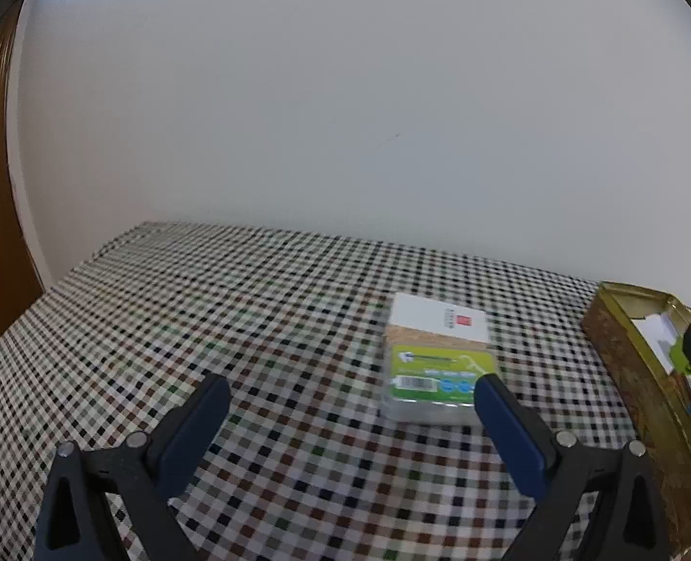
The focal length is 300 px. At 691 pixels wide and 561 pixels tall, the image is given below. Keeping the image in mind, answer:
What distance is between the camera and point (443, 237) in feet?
1.218

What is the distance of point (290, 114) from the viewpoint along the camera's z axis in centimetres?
33.9

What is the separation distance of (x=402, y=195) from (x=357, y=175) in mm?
62

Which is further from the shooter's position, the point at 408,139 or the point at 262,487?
the point at 408,139

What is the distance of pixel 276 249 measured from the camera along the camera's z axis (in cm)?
35.7

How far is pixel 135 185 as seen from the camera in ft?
1.478

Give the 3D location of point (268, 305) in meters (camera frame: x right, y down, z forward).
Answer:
(-0.070, 0.023, 0.262)

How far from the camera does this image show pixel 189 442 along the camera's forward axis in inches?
2.72

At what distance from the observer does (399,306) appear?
226 millimetres

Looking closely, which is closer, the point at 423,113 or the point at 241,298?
the point at 241,298

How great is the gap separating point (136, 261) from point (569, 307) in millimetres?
551

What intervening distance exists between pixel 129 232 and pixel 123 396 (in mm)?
368

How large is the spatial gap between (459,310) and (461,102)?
242 millimetres

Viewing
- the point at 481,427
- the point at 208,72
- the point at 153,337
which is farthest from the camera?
the point at 208,72

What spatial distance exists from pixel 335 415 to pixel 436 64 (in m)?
0.363

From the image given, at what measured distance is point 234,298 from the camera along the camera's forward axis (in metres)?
0.270

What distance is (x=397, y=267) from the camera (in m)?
0.328

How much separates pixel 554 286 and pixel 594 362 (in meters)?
0.136

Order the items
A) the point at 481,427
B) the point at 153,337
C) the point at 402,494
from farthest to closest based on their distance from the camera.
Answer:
the point at 153,337, the point at 481,427, the point at 402,494

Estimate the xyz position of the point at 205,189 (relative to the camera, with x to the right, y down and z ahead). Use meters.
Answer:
(-0.223, -0.146, 0.421)

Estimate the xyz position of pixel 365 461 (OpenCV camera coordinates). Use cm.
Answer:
(1.1, 10.2, 14.5)

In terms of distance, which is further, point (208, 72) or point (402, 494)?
point (208, 72)

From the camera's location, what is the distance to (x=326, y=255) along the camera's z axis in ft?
1.141
